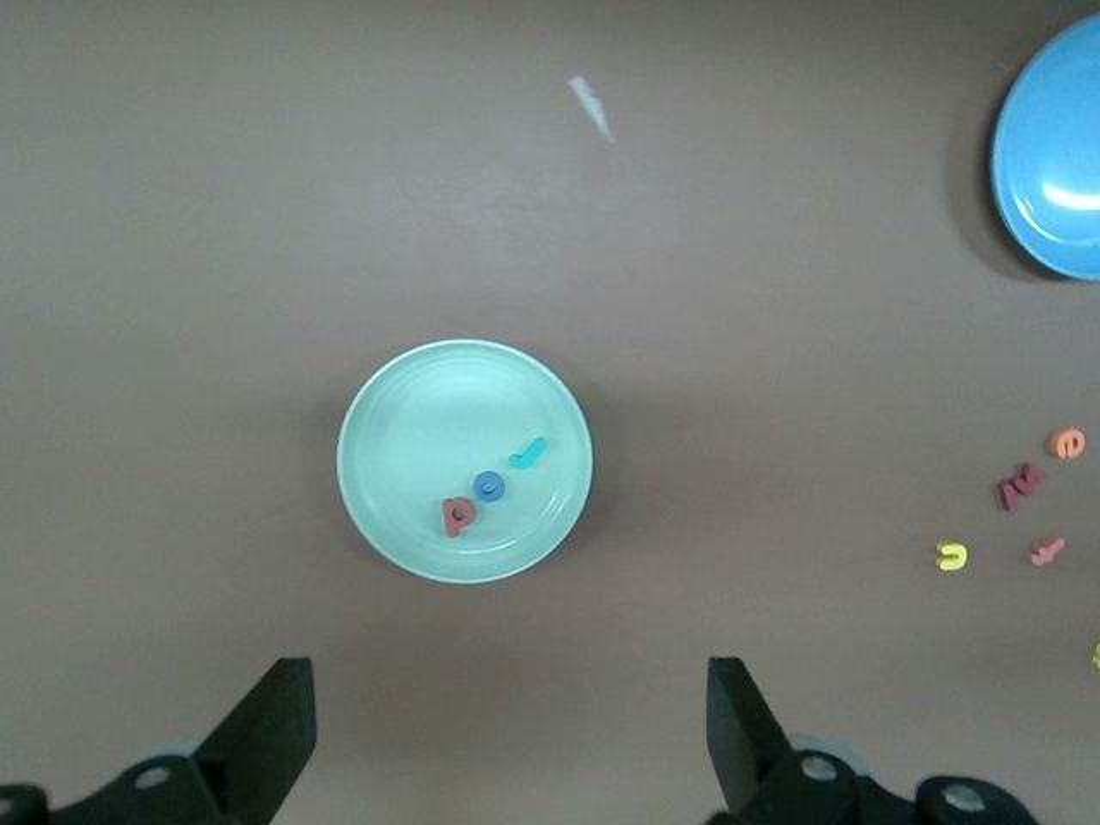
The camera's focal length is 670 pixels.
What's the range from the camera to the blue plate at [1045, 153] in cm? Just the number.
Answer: 52.8
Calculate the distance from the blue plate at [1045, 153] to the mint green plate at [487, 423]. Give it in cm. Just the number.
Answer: 49.6
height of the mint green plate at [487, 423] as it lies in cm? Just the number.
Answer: 2.4
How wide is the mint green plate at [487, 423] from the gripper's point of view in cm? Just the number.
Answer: 19.7
